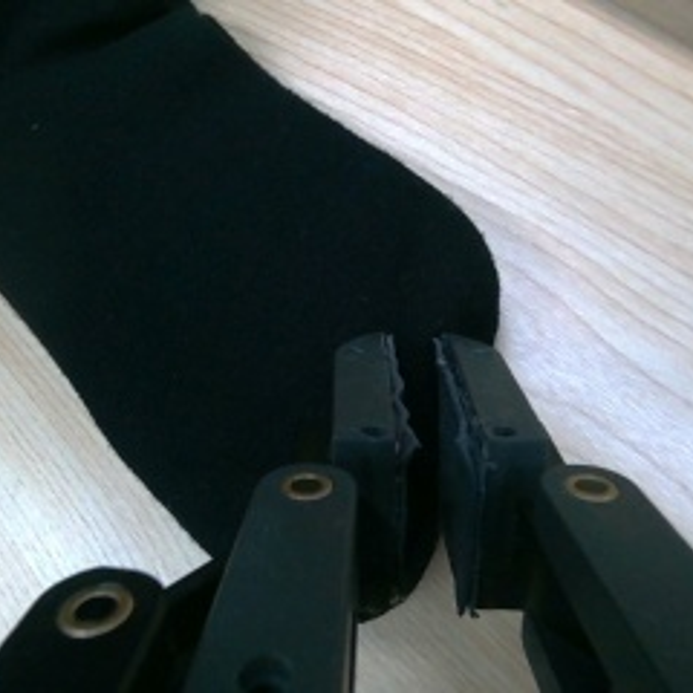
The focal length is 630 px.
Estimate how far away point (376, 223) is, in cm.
11.8
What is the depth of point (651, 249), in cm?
12.0
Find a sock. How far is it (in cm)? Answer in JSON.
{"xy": [197, 235], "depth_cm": 13.2}
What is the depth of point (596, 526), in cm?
6.0
